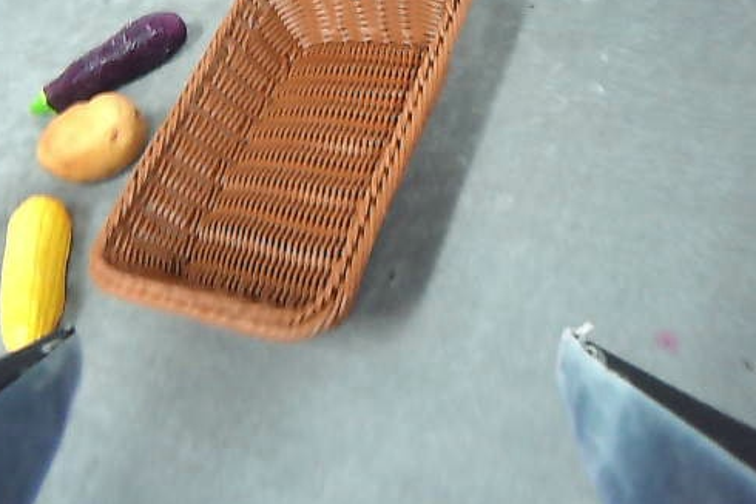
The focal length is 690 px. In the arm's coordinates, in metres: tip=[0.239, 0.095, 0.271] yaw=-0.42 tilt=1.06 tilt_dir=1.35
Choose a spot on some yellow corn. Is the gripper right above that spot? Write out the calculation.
Yellow corn: pixel (34, 270)
Where the gripper would land: below the image
Gap right in the image ≈ -0.309 m
Gap up in the image ≈ 0.215 m
Image right, in the arm's axes = (cos(yaw), sin(yaw)) = (cos(-0.42), sin(-0.42)) = (0.913, -0.408)
Image up, in the arm's axes = (-sin(yaw), cos(yaw)) = (0.408, 0.913)
Move = gap right · image right + gap up · image up = -0.309 · (0.913, -0.408) + 0.215 · (0.408, 0.913) = (-0.194, 0.322) m
Goal = tip + move = (0.239, 0.095) + (-0.194, 0.322) = (0.045, 0.417) m
Length of the move = √((-0.194)² + 0.322²) = 0.376 m
Lined up (within 0.02 m)? 0.376 ≥ 0.02, so no
